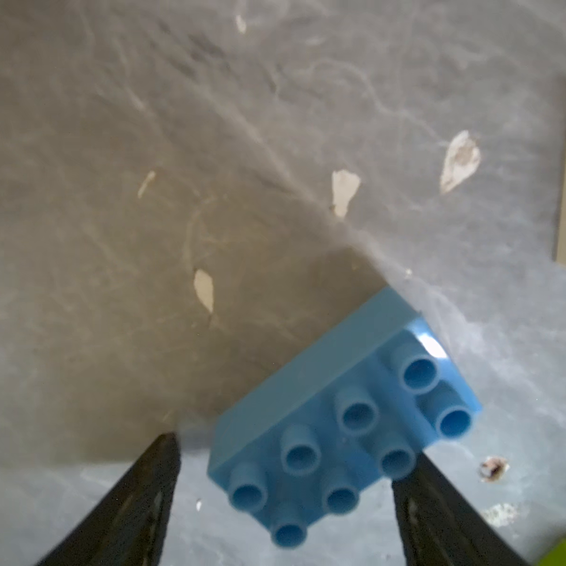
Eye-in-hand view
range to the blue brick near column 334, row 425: 0.075 metres
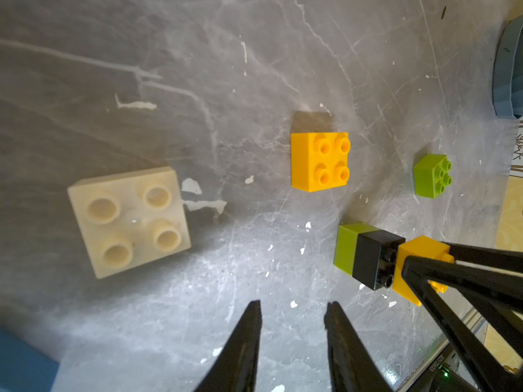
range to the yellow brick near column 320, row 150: 0.121 metres
